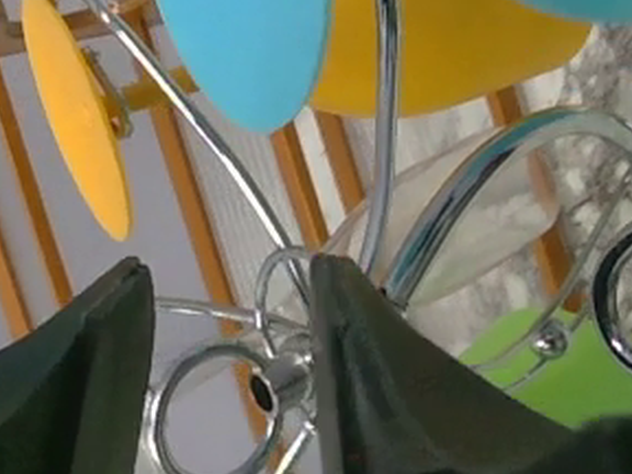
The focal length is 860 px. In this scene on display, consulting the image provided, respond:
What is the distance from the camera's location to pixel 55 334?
0.338 ft

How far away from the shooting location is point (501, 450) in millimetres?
71

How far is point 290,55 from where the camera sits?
6.06 inches

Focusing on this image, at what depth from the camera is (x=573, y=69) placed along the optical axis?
50.3cm

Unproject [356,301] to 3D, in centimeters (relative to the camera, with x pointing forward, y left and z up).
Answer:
(11.7, -0.5, -0.8)

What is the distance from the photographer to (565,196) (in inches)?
21.21

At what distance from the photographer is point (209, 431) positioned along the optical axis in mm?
789

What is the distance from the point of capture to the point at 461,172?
22.4cm

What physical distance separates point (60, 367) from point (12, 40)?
0.437m

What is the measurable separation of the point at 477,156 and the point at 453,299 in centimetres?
42.9

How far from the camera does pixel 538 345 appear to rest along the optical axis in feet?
0.927

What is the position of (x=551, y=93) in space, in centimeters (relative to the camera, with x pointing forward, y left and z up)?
(52.0, -14.2, 8.7)

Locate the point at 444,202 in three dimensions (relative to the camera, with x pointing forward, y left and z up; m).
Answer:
(0.221, -0.032, 0.009)

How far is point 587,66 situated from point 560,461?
0.490m

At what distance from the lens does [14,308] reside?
505 mm

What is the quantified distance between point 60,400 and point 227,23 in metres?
0.106
